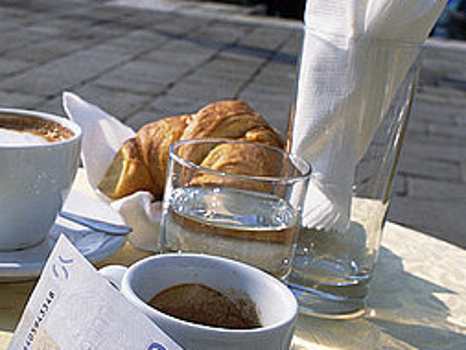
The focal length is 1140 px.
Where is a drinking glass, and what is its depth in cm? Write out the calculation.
Pixel: (372, 181)
Edge pixels: (328, 317), (395, 41)
Size in pixels = √((395 − 328)² + (317 − 41)²) = 284 px
Physical size ≈ 15.1 cm
Distance = focal length × physical size ÷ size in pixels = 1140 × 15.1 ÷ 284 = 60.6 cm
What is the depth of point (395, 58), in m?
0.576
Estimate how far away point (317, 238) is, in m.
0.619
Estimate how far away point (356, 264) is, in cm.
62.4
